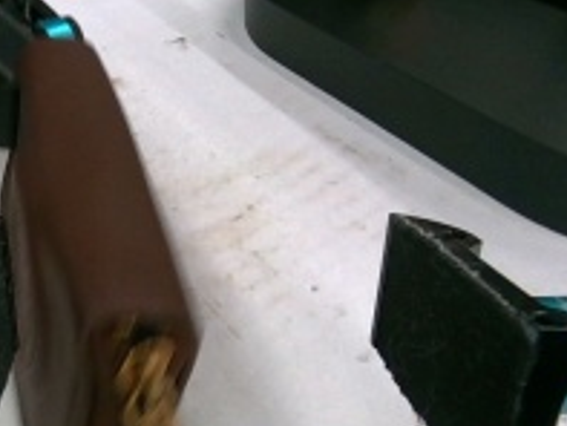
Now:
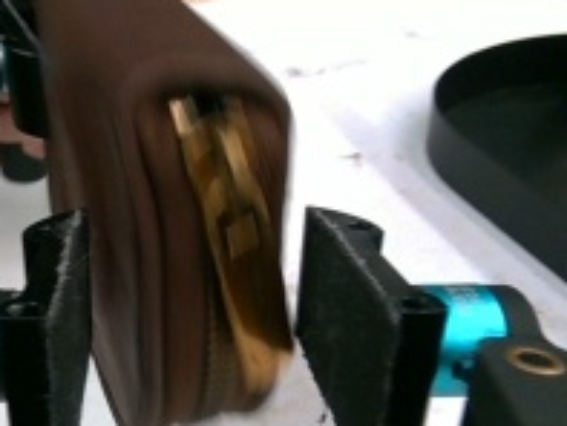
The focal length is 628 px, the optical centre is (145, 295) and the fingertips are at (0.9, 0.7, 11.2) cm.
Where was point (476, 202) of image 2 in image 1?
[293, 66]
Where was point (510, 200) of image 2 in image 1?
[326, 59]
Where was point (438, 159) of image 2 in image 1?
[256, 32]
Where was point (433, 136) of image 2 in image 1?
[249, 12]
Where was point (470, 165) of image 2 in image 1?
[287, 33]
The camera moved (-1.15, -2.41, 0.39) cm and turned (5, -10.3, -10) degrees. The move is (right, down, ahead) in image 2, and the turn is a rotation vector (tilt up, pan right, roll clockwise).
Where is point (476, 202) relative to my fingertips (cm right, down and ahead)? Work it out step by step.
In image 1: (293, 66)
Lens distortion: small
Without the rotation = (293, 66) rotated by (-5, 10.3, 10) degrees = (448, 153)
Disparity in y = 153 − 202 = -49 px
Pixels from centre = 153 − 295 = -142 px
Depth = (focal length × move down − pixels from centre × move ahead) ÷ disparity = (628 × (-2.41) − (-142) × 0.39) ÷ (-49) = (-1513.48 − (-55.38)) ÷ (-49) = -1458.1 ÷ (-49) = 29.8 cm
Right of the camera = (x − centre x) × depth ÷ focal length = (476 − 145) × 29.8 ÷ 628 = 15.7 cm
Down from the camera = (y − centre y) × depth ÷ focal length = (202 − 295) × 29.8 ÷ 628 = -4.4 cm
From the fingertips = (right, down, depth) − fingertips = (15.7, -4.4, 29.8) − (0.9, 0.7, 11.2) = (14.8, -5.1, 18.6) cm
Between the fingers? no
